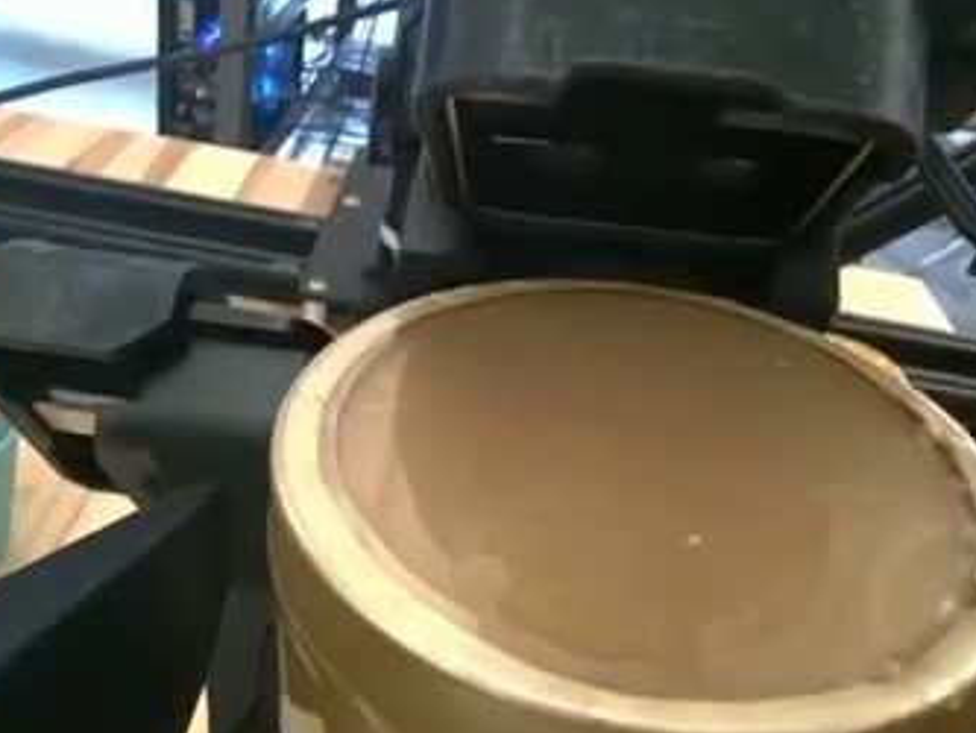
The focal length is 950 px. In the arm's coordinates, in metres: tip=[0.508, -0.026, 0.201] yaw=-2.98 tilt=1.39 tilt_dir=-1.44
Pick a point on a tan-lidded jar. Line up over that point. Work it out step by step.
Tan-lidded jar: at (649, 558)
Spot straight below the gripper: (571, 529)
Offset right in the picture ≈ -0.001 m
Offset up in the picture ≈ -0.028 m
Picture right, in the arm's axes = (cos(yaw), sin(yaw)) = (cos(-2.98), sin(-2.98)) = (-0.987, -0.161)
Picture up, in the arm's axes = (-sin(yaw), cos(yaw)) = (0.161, -0.987)
Move = offset right × picture right + offset up × picture up = -0.001 × (-0.987, -0.161) + (-0.028) × (0.161, -0.987) = (-0.004, 0.028) m
New position = tip + move = (0.508, -0.026) + (-0.004, 0.028) = (0.504, 0.002) m
Length of the move = √((-0.004)² + 0.028²) = 0.028 m
Lined up already (within 0.02 m)? 0.028 ≥ 0.02, so no
